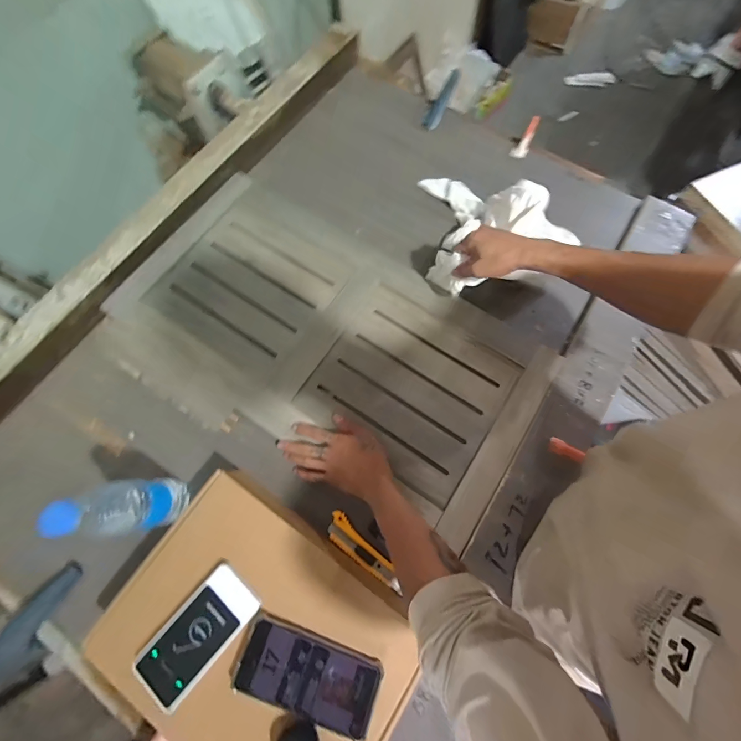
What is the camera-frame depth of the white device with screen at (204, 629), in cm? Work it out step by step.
Edge pixels: (242, 581), (147, 692)
Physical size across the view ≈ 17.7 cm
Size in the image = √((242 - 147)² + (692 - 581)²) = 146 px
Focal length ≈ 330 px
Distance = focal length · physical size / size in the image = 330 · 17.7 / 146 = 40.0 cm
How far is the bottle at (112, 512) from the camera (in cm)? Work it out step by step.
Edge pixels: (36, 521), (189, 497)
Physical size across the view ≈ 20.5 cm
Size in the image = √((189 - 36)² + (521 - 497)²) = 155 px
Distance = focal length · physical size / size in the image = 330 · 20.5 / 155 = 43.6 cm
